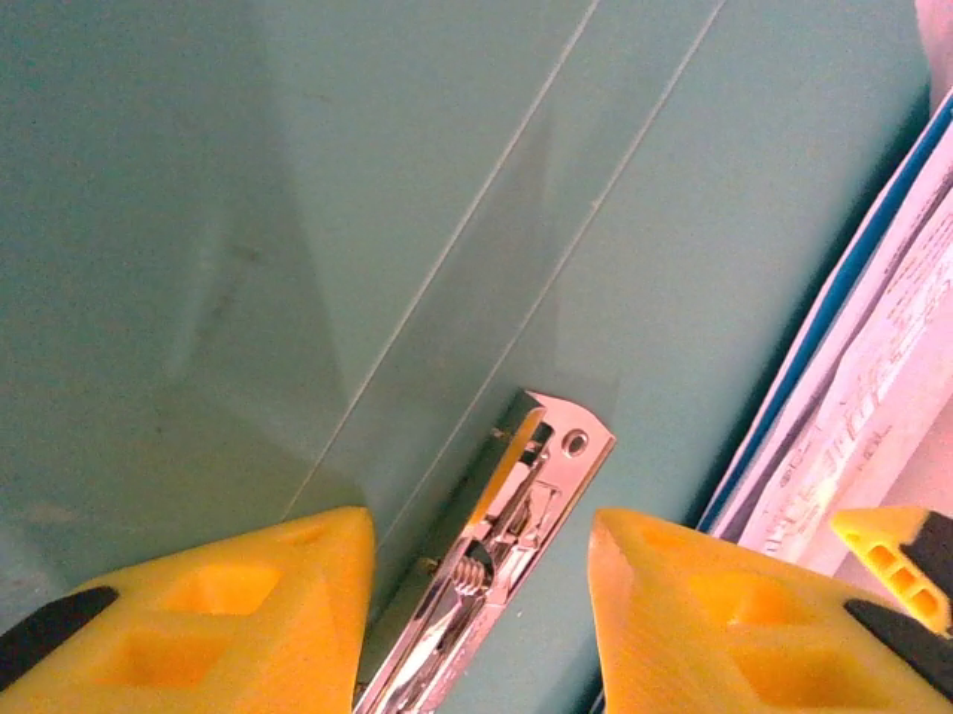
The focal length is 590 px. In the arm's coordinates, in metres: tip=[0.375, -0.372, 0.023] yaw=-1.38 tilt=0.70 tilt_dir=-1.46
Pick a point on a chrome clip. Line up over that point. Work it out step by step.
Chrome clip: pixel (544, 454)
Going straight down, the gripper lands at: (464, 520)
Offset right in the image ≈ 0.017 m
Offset up in the image ≈ 0.006 m
Image right, in the arm's axes = (cos(yaw), sin(yaw)) = (cos(-1.38), sin(-1.38)) = (0.190, -0.982)
Image up, in the arm's axes = (-sin(yaw), cos(yaw)) = (0.982, 0.190)
Move = offset right × image right + offset up × image up = 0.017 × (0.190, -0.982) + 0.006 × (0.982, 0.190) = (0.009, -0.016) m
Goal = tip + move = (0.375, -0.372) + (0.009, -0.016) = (0.384, -0.388) m
Length of the move = √(0.009² + (-0.016)²) = 0.018 m
Lined up to begin with (within 0.02 m)? 0.018 < 0.02, so yes
